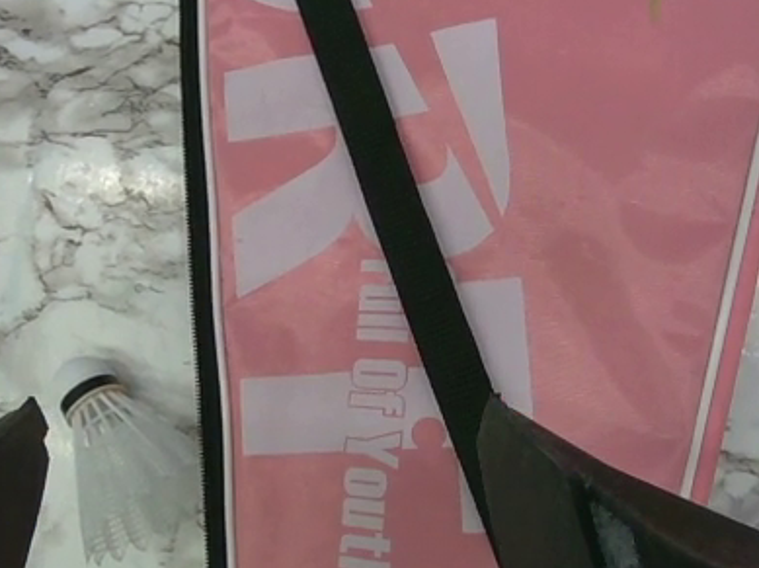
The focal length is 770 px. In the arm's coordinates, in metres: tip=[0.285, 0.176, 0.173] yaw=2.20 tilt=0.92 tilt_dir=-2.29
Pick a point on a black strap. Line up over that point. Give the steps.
Black strap: at (449, 352)
Where the gripper would land: (370, 382)
Offset right in the image ≈ 0.028 m
Offset up in the image ≈ 0.011 m
Image right, in the arm's axes = (cos(yaw), sin(yaw)) = (cos(2.20), sin(2.20)) = (-0.589, 0.808)
Image up, in the arm's axes = (-sin(yaw), cos(yaw)) = (-0.808, -0.589)
Move = offset right * image right + offset up * image up = 0.028 * (-0.589, 0.808) + 0.011 * (-0.808, -0.589) = (-0.025, 0.016) m
Target = tip + move = (0.285, 0.176) + (-0.025, 0.016) = (0.260, 0.192) m
Length of the move = sqrt((-0.025)^2 + 0.016^2) = 0.030 m
Lined up already (within 0.02 m)? 0.030 >= 0.02, so no
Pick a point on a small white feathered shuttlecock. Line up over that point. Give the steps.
Small white feathered shuttlecock: at (137, 465)
Where the gripper would land: (370, 382)
Offset right in the image ≈ -0.103 m
Offset up in the image ≈ -0.036 m
Image right, in the arm's axes = (cos(yaw), sin(yaw)) = (cos(2.20), sin(2.20)) = (-0.589, 0.808)
Image up, in the arm's axes = (-sin(yaw), cos(yaw)) = (-0.808, -0.589)
Move = offset right * image right + offset up * image up = -0.103 * (-0.589, 0.808) + (-0.036) * (-0.808, -0.589) = (0.090, -0.062) m
Target = tip + move = (0.285, 0.176) + (0.090, -0.062) = (0.375, 0.114) m
Length of the move = sqrt(0.090^2 + (-0.062)^2) = 0.109 m
Lined up already (within 0.02 m)? 0.109 >= 0.02, so no
